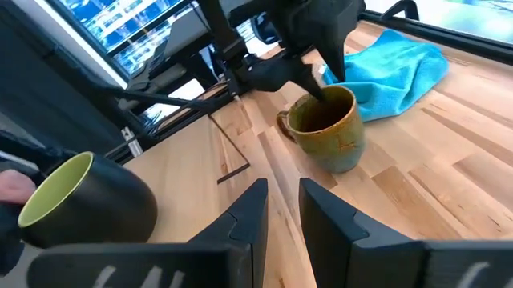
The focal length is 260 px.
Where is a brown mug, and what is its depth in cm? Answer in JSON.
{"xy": [314, 116], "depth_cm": 41.2}
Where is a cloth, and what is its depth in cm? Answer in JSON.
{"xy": [394, 71], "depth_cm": 46.6}
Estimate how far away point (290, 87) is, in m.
0.67
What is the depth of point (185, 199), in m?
0.32
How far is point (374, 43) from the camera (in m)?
0.61
